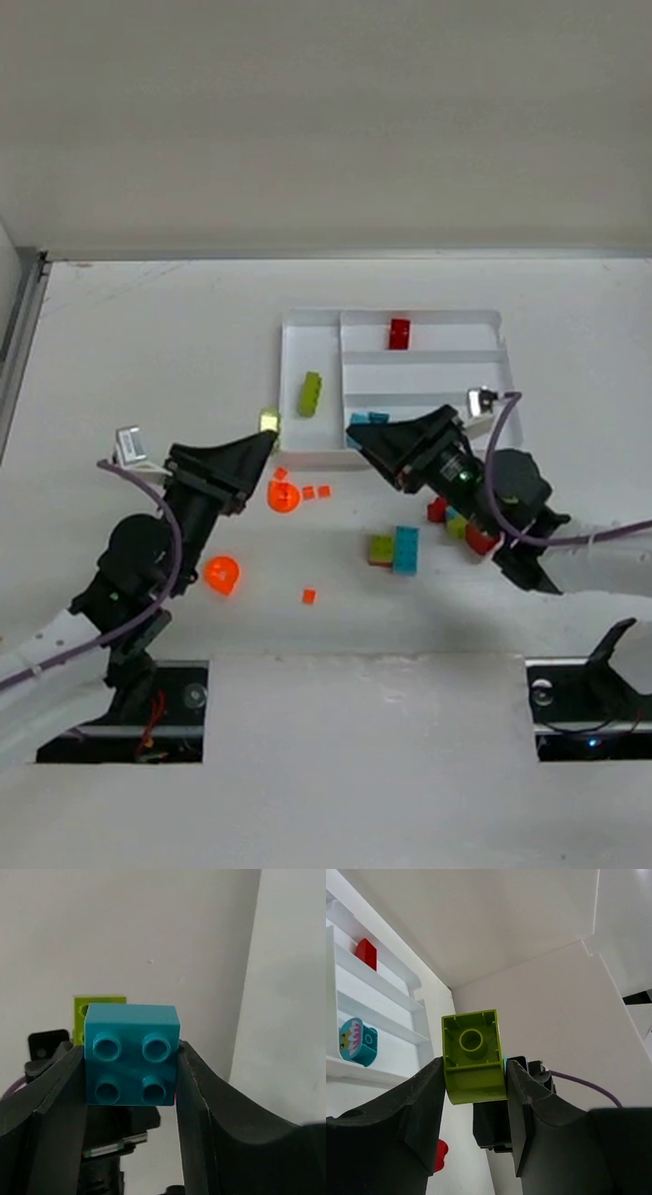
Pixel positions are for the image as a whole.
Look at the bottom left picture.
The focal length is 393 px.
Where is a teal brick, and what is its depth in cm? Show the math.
Pixel: (130, 1056)
Edges: (129, 1106), (132, 1004)
Size in pixels = sqrt((132 - 129)**2 + (1106 - 1004)**2) = 102 px
Physical size ~ 3.6 cm
Distance = focal length * physical size / size in pixels = 393 * 3.6 / 102 = 13.9 cm
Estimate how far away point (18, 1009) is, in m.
0.719
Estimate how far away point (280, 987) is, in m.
0.527
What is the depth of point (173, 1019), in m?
0.134
